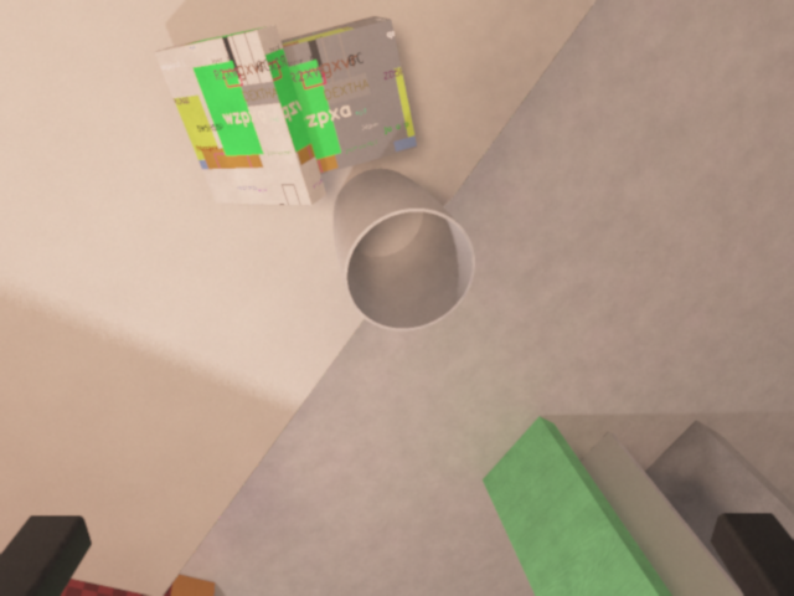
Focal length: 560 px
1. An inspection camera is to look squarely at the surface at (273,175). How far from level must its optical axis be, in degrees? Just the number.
47
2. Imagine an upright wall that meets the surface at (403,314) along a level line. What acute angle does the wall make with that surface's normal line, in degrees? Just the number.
90
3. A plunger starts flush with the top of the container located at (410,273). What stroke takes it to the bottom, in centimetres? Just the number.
12.1
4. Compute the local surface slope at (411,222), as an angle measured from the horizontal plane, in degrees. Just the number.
0
